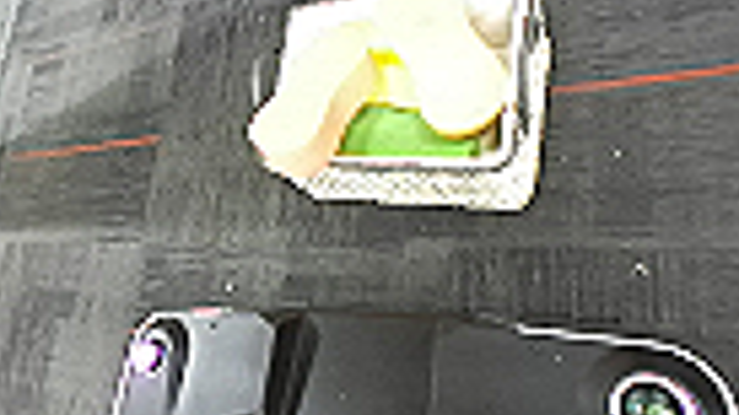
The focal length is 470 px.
[INFO] viewer distance to pixel (272, 396) (millimeters): 506
[INFO] pixel (693, 83) to pixel (396, 196) straight line (millimeters): 437
[INFO] measured depth of pixel (693, 83) (millimeters): 683
[INFO] depth reading for pixel (396, 196) (millimeters): 771
[INFO] pixel (714, 45) depth (millimeters): 685
[INFO] pixel (13, 202) camera depth (millimeters): 1270
[INFO] range to pixel (213, 153) (millimeters): 1012
